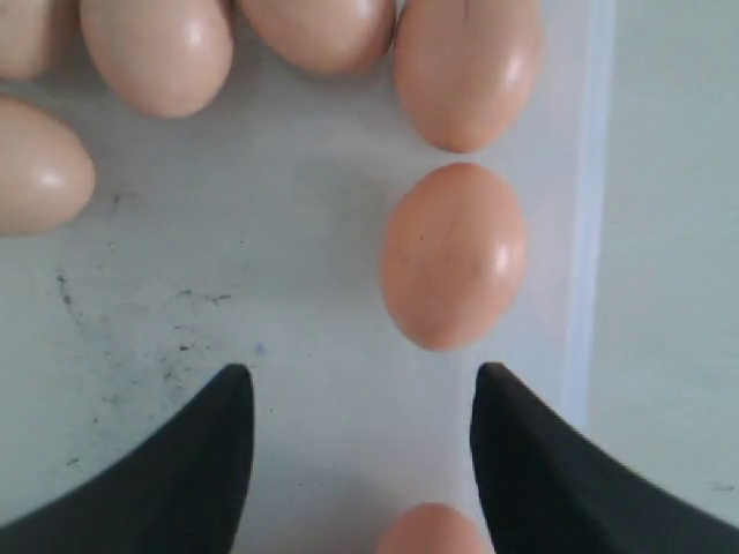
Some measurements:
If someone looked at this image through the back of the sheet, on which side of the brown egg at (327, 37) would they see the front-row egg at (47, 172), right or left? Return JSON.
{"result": "right"}
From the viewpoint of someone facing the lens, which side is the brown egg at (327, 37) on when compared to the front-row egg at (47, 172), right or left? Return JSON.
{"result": "left"}
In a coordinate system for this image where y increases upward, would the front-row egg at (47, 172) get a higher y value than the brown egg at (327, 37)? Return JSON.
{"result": "no"}
